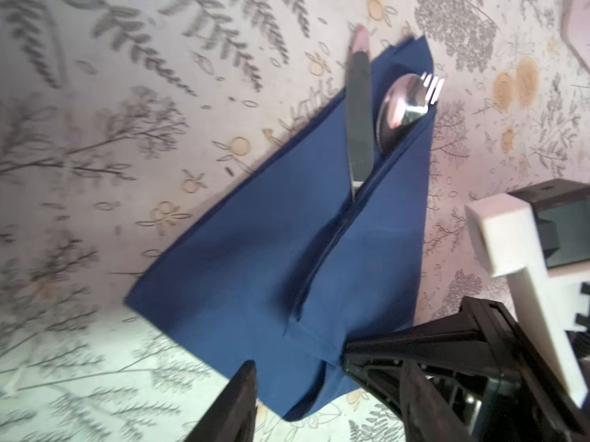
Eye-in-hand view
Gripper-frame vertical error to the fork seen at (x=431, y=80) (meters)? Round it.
Up 0.08 m.

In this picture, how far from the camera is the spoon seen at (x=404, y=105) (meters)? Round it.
Roughly 0.16 m.

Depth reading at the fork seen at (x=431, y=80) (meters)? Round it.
Roughly 0.17 m.

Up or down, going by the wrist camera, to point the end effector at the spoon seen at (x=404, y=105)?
Up.

